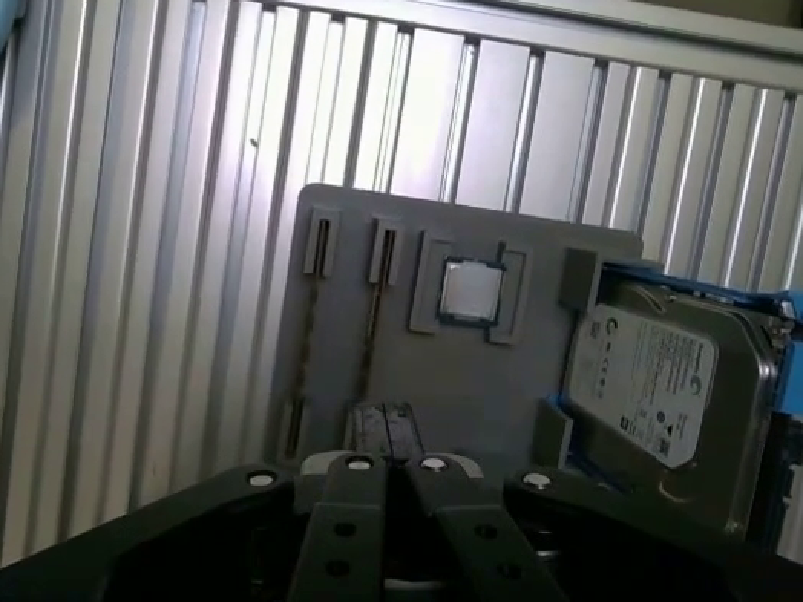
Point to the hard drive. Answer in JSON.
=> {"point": [668, 395]}
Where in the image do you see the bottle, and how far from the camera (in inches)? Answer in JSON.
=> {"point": null, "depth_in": null}
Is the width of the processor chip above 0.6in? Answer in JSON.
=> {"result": true}
